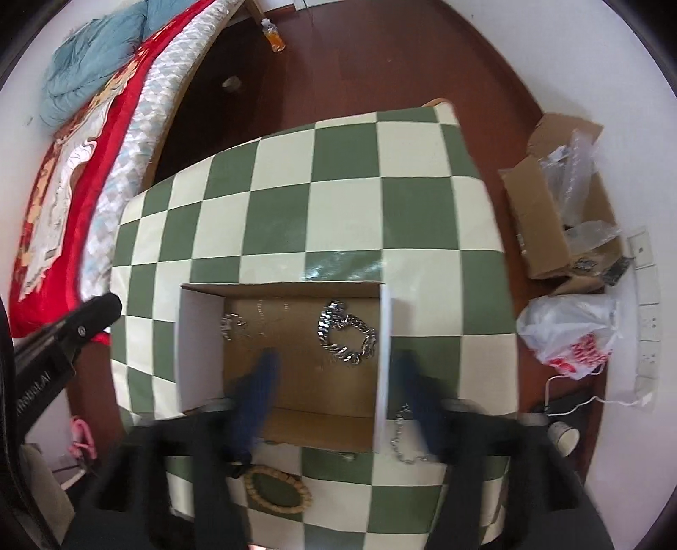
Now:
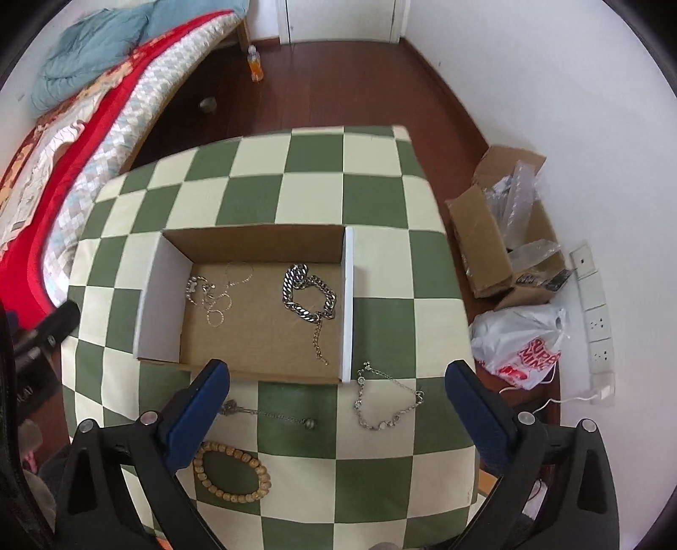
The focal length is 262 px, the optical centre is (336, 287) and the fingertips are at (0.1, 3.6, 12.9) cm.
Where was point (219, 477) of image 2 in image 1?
[267, 492]
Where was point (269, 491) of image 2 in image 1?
[311, 505]
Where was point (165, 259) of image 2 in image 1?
[193, 307]
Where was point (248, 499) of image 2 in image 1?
[292, 511]
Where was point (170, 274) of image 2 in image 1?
[201, 320]
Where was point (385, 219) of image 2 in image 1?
[432, 236]
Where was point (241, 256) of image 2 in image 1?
[275, 293]
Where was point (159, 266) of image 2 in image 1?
[187, 316]
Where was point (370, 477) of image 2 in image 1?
[401, 499]
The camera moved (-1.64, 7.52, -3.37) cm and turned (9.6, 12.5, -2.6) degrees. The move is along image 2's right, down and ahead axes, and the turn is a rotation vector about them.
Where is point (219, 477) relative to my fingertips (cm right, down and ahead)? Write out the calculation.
In image 1: (267, 492)
Lens distortion: too large to triangulate
Estimated depth ≈ 20.0 cm
Right of the camera ≈ -12.2 cm
Down from the camera ≈ 19.8 cm
From the fingertips = (right, down, depth) - fingertips = (-12.2, 19.8, 20.0) - (0.1, 3.6, 12.9) = (-12.3, 16.2, 7.1) cm
Between the fingers? no
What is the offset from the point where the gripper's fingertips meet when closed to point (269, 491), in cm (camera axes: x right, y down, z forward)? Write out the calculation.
In image 1: (311, 505)
Lens distortion: too large to triangulate
Estimated depth ≈ 19.8 cm
Right of the camera ≈ -6.7 cm
Down from the camera ≈ 20.5 cm
From the fingertips = (right, down, depth) - fingertips = (-6.7, 20.5, 19.8) - (0.1, 3.6, 12.9) = (-6.8, 16.9, 6.9) cm
Between the fingers? no
